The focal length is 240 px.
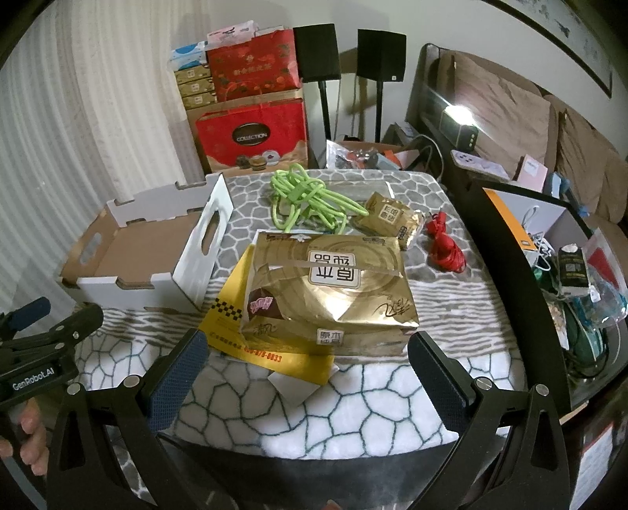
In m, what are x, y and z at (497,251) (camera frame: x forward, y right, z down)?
(0.230, 0.232, -0.011)

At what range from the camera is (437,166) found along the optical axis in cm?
64.8

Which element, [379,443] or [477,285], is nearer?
[379,443]

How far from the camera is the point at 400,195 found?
13.45 inches

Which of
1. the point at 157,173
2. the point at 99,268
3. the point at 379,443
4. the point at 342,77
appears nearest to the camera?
the point at 379,443

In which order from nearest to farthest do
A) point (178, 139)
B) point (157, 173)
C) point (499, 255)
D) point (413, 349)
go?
point (413, 349) → point (499, 255) → point (157, 173) → point (178, 139)

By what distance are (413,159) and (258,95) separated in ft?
1.835

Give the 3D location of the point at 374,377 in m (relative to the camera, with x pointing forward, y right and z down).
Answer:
(0.177, 0.055, 0.096)

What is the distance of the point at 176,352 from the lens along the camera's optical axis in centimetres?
8.0

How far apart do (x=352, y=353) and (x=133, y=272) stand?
0.305m

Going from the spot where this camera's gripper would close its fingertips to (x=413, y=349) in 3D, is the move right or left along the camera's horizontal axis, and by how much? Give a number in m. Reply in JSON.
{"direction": "right", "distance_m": 0.048}

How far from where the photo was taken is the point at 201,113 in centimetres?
64.2

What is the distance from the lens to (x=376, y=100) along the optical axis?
2.986ft

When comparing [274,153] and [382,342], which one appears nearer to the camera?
[382,342]

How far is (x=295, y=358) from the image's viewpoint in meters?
0.190

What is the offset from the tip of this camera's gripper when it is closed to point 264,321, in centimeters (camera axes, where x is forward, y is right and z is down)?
(3.6, -3.2, 0.7)

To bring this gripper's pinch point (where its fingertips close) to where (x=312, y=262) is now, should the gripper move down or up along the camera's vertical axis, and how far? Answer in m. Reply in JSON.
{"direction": "up", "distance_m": 0.035}

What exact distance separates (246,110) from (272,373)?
2.208 ft

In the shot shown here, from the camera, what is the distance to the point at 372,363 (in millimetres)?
186

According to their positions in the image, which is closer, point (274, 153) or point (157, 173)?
point (157, 173)

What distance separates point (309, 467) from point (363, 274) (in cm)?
15.7

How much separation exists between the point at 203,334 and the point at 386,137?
1225 millimetres

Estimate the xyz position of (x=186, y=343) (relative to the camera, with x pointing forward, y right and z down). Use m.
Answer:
(0.087, -0.050, 0.034)

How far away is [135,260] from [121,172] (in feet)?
0.850

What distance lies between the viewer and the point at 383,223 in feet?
0.877

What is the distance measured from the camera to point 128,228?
351mm

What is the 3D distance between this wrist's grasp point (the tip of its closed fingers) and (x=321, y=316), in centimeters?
3.3
